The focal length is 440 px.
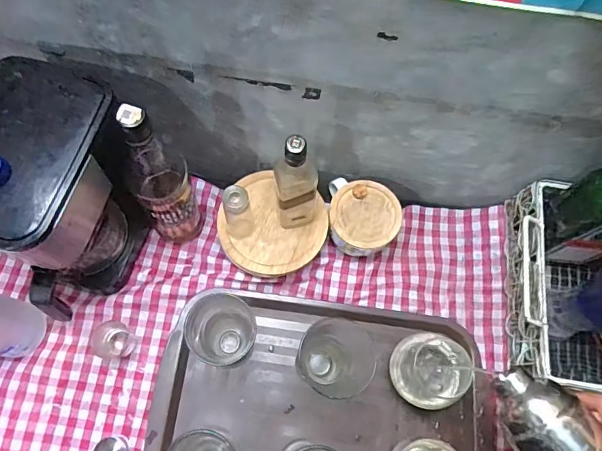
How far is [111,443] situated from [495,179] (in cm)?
61.2

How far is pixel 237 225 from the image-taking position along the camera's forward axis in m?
0.603

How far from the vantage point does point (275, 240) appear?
612 millimetres

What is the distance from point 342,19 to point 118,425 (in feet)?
1.793

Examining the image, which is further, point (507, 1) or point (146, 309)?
point (146, 309)

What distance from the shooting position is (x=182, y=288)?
60.9cm

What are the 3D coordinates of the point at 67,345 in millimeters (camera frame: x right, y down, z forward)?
(-315, 161, 575)

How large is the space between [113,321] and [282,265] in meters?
0.247

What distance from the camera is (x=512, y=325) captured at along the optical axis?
0.583m

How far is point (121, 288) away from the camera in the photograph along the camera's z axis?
0.607m

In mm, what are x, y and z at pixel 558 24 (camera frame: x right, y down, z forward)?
(213, -167, 378)

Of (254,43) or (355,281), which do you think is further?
(355,281)

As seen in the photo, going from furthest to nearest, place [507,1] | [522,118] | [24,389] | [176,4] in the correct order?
[24,389] > [522,118] > [176,4] > [507,1]

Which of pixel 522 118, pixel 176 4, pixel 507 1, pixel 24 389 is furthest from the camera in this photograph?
pixel 24 389

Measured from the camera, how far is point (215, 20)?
41.1 cm

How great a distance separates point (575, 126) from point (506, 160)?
0.090 meters

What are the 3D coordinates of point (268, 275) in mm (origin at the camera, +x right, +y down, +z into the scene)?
(-46, 71, 620)

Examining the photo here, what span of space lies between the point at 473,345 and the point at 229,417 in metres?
0.346

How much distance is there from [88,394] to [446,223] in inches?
22.23

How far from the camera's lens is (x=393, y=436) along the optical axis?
58.4 cm

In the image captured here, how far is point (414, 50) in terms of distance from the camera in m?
0.420

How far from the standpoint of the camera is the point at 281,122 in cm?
56.0

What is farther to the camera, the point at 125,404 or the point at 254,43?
the point at 125,404
